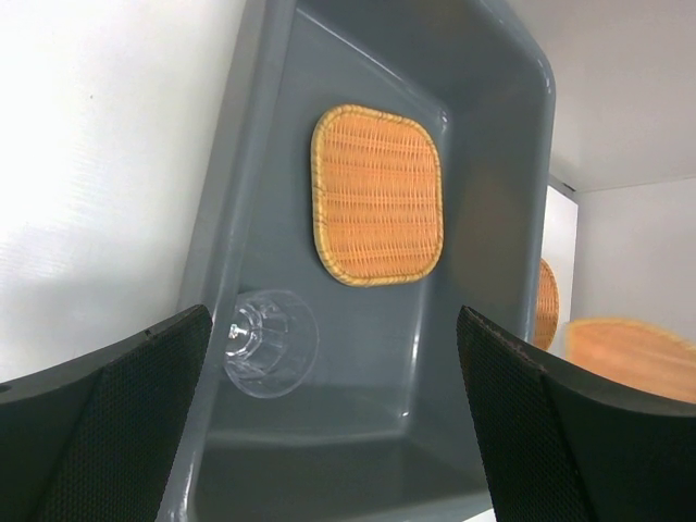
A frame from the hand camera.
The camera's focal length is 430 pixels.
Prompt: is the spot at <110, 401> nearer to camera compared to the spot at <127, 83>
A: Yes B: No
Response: A

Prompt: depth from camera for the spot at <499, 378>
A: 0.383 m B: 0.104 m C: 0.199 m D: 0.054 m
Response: B

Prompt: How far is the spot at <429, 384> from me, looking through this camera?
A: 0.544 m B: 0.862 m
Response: A

